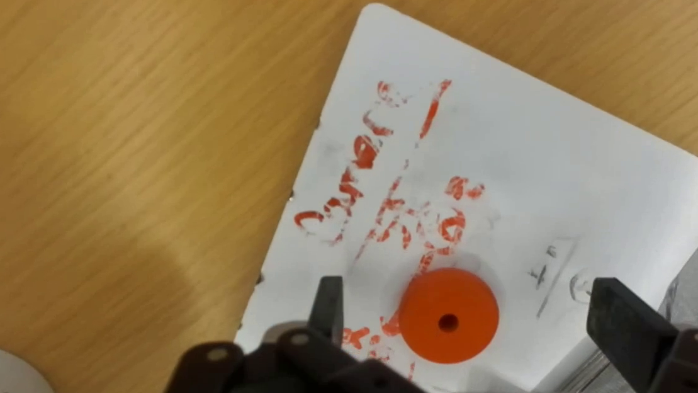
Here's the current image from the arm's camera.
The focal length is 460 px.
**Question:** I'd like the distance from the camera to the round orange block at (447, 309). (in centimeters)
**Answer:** Approximately 17.0 centimeters.

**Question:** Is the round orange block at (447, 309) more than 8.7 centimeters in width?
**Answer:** Nope

